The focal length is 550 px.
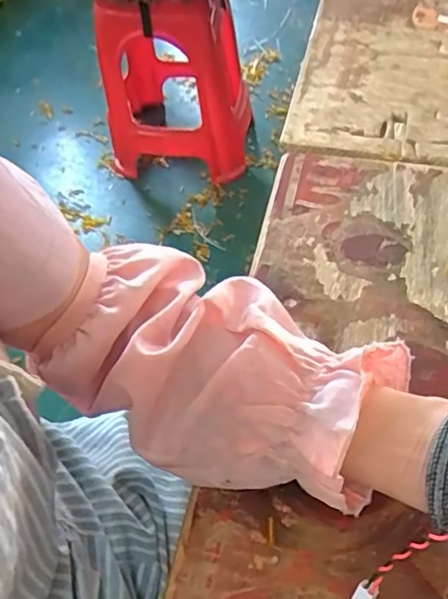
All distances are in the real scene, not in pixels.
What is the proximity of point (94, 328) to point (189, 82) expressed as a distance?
6.538ft

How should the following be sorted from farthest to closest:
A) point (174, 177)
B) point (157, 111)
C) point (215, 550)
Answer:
point (157, 111) > point (174, 177) > point (215, 550)

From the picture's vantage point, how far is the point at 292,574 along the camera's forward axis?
0.274 metres

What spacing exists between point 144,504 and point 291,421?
0.199 m

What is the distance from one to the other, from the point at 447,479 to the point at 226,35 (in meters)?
1.723

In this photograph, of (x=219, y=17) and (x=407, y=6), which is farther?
(x=219, y=17)

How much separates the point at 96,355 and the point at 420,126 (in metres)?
0.397

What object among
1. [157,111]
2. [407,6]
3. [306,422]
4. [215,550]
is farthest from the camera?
[157,111]

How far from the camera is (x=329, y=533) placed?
287 millimetres

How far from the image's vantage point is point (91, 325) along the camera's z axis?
0.301m

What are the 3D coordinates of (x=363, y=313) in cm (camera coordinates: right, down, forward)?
(10.1, 1.0, 38.9)

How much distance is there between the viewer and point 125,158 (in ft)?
5.977

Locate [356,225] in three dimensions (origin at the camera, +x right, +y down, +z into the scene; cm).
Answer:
(11.0, -5.9, 45.2)

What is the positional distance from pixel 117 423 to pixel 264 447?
218 mm

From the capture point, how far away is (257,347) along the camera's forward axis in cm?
27.8

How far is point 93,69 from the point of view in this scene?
2.407 meters

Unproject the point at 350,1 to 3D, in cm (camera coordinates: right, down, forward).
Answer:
(16.4, -36.4, 73.2)

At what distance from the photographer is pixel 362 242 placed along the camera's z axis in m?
0.438

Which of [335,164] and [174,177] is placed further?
[174,177]

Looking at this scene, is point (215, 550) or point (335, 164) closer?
point (215, 550)

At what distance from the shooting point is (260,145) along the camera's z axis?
1.889 m

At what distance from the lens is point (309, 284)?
412 millimetres

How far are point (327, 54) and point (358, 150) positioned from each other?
0.188 meters
